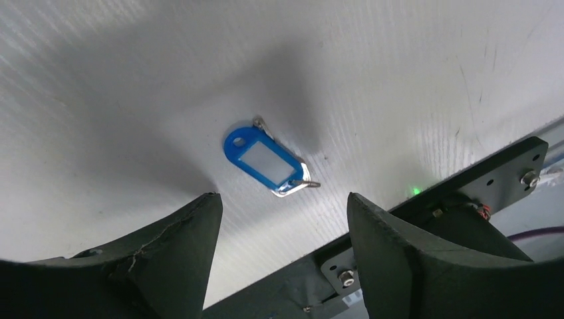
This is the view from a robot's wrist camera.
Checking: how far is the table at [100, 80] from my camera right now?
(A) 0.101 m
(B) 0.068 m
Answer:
A
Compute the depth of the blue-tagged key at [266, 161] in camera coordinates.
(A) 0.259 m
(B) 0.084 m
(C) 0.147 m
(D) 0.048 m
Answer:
C
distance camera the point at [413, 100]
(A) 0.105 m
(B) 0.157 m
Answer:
B
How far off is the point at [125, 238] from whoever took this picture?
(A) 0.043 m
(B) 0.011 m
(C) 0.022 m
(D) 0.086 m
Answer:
D
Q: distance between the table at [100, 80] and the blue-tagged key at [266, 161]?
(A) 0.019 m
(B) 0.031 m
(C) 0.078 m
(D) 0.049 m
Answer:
C
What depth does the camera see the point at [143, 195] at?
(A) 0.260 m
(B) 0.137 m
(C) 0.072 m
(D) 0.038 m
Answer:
B
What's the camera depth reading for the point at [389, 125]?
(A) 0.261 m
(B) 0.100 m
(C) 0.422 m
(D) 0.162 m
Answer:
D
